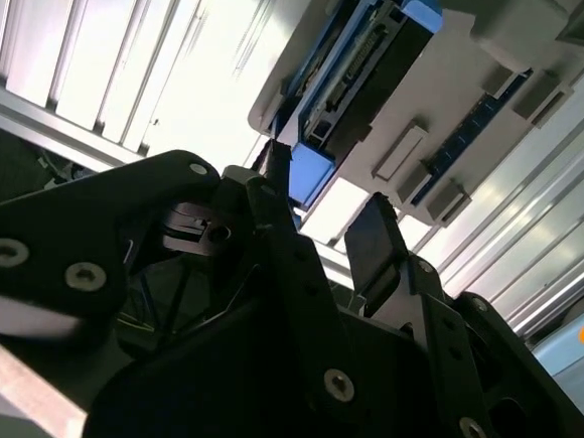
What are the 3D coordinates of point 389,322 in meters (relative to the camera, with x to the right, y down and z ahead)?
(0.027, 0.029, 0.111)

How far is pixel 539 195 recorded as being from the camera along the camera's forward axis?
0.375 meters

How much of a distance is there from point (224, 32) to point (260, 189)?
0.230 meters

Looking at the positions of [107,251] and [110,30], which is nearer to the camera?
[107,251]

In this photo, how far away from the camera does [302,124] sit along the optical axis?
0.191 m

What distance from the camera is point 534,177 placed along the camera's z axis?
36.5 cm

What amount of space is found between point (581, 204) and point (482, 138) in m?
0.139

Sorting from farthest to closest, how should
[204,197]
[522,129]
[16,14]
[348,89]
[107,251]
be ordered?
[522,129] → [16,14] → [348,89] → [204,197] → [107,251]

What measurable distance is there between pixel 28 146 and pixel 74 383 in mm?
1409

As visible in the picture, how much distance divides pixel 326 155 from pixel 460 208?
0.690 ft

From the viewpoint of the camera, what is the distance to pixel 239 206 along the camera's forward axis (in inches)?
4.42

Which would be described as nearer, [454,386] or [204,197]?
[454,386]

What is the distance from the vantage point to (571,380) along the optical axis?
1.525 feet

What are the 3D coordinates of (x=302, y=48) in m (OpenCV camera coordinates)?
(0.008, -0.129, 0.299)

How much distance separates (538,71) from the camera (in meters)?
0.304

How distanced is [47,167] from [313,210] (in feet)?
3.828

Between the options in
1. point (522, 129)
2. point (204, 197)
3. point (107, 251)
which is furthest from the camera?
point (522, 129)

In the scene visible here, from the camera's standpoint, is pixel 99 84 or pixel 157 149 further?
pixel 157 149

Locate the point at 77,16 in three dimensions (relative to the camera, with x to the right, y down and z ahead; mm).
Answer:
(-160, -151, 295)

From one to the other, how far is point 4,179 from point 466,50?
143.3 cm

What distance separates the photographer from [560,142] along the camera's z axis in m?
0.346

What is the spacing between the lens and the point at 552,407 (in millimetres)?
90

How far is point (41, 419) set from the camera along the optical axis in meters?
0.063
